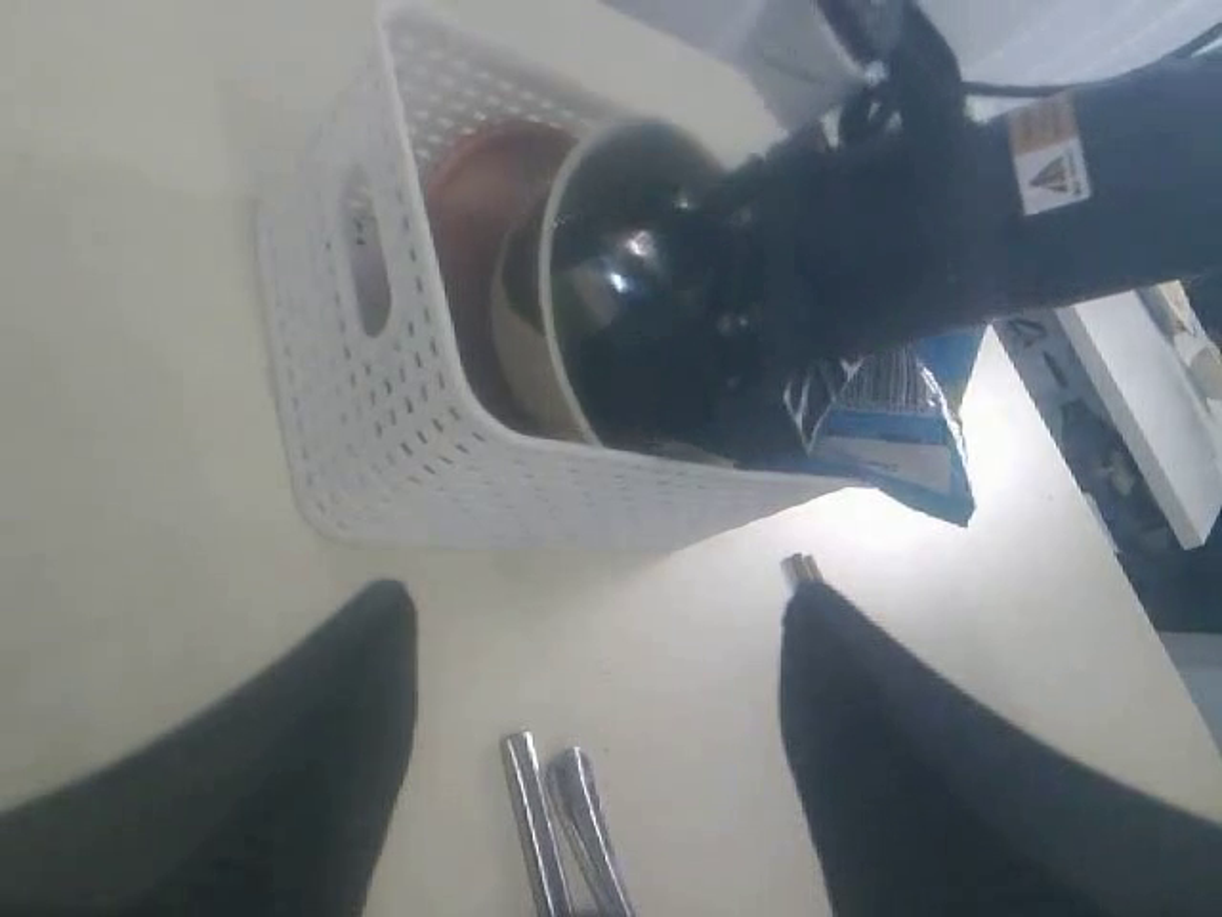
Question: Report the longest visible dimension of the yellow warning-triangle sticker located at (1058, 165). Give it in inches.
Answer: ~1.0 inches

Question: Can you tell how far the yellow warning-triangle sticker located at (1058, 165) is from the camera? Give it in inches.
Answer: ~8.7 inches

